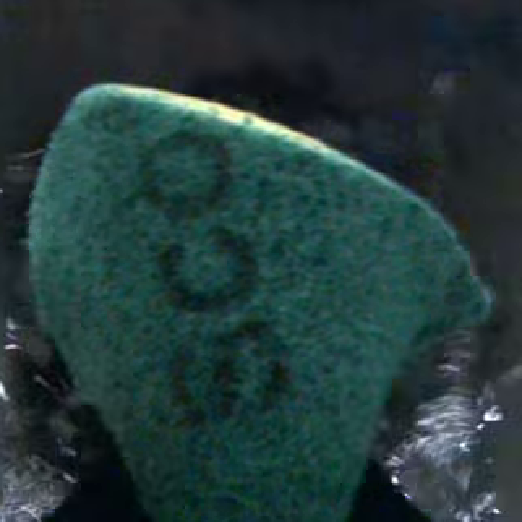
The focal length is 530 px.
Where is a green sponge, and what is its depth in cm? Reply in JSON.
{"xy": [253, 276], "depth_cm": 6.8}
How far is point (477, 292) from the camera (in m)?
0.08
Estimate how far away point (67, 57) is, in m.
0.08
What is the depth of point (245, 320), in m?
0.07
